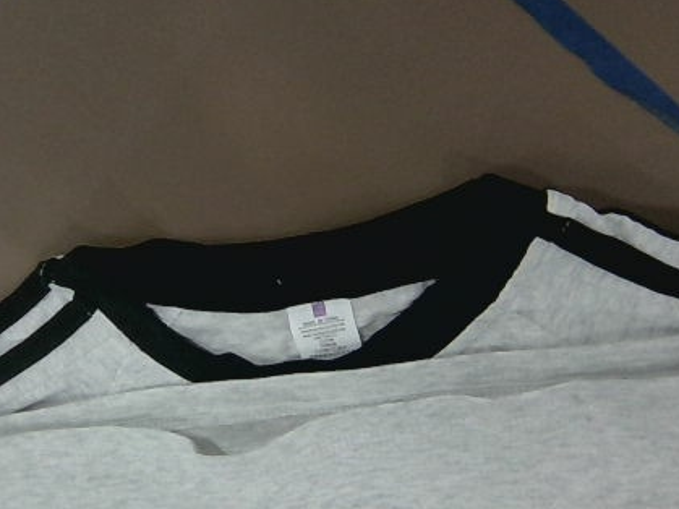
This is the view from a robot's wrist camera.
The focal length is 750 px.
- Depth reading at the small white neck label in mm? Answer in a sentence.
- The small white neck label lies at roughly 293 millimetres from the camera.
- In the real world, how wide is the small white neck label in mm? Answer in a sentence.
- The physical width of the small white neck label comes out to 25 millimetres.
